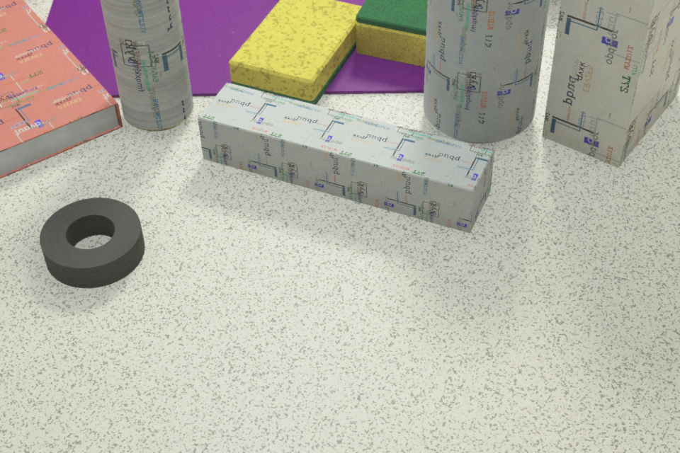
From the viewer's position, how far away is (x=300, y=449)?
2.040 ft

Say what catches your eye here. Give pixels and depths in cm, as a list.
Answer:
- sponge (297,49): 84.7 cm
- box (348,156): 74.1 cm

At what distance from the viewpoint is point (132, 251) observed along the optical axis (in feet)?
2.34

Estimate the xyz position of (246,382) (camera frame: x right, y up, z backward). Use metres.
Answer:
(-0.056, -0.093, -0.656)

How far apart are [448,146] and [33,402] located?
31.3cm

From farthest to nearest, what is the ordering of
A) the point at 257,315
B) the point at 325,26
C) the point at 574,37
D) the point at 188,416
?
the point at 325,26 → the point at 574,37 → the point at 257,315 → the point at 188,416

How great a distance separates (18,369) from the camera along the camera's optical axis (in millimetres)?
667

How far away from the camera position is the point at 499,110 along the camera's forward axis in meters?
0.78

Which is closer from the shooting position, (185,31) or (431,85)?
(431,85)

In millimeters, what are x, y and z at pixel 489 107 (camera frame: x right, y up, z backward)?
(104, 83, -773)

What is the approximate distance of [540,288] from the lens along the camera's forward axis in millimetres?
705

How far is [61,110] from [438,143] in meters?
0.28

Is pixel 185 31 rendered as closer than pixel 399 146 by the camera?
No

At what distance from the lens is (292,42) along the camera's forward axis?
0.85 m

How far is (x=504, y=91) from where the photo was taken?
76.5 cm

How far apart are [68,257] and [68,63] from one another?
0.21 m

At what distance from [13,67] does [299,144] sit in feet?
0.83

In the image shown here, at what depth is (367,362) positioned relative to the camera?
0.67m
